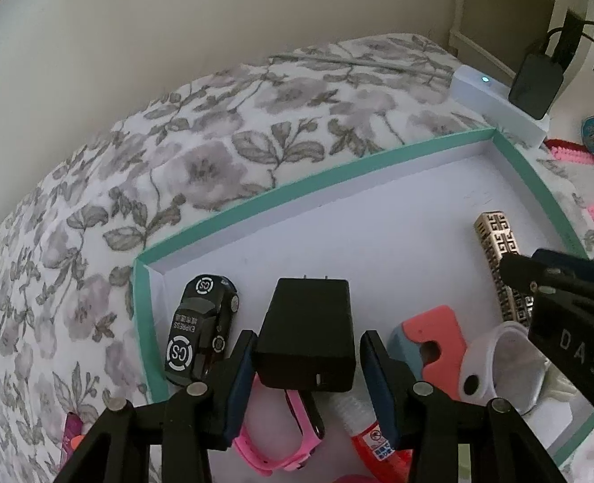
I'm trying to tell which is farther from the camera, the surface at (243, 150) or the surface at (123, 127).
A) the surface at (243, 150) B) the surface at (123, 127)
B)
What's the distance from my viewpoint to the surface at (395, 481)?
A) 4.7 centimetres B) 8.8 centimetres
B)
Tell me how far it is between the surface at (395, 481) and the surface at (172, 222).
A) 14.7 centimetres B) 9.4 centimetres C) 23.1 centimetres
C)
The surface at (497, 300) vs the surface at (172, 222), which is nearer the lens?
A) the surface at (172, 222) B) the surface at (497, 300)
B)
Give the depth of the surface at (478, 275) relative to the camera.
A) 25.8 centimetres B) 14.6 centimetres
B)
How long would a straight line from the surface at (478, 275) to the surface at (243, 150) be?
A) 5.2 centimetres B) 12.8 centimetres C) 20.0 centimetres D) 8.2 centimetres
C)
